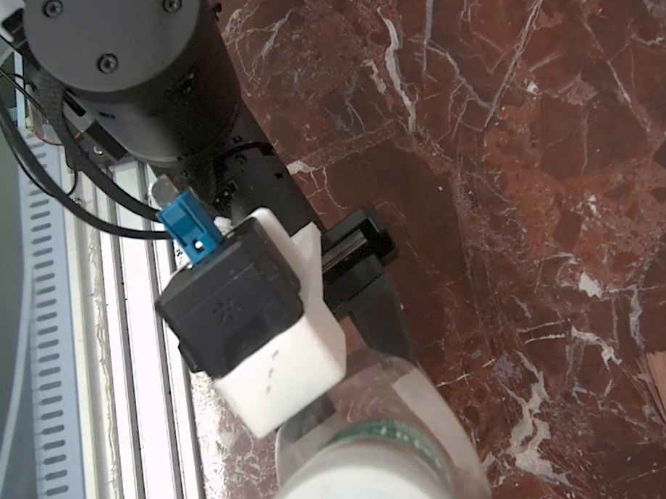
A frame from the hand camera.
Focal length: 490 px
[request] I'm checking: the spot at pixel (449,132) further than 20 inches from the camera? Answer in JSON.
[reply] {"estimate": false}
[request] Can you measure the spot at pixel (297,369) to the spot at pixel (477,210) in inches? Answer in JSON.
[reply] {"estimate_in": 13}
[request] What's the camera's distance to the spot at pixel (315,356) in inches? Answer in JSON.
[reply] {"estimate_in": 5}
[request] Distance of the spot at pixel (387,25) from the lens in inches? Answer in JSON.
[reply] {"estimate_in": 19}
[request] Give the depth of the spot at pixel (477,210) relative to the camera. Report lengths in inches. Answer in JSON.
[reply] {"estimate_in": 16}
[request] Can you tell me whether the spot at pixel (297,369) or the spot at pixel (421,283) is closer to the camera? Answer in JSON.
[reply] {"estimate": "spot at pixel (297,369)"}
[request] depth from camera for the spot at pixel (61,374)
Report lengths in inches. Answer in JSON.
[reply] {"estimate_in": 16}
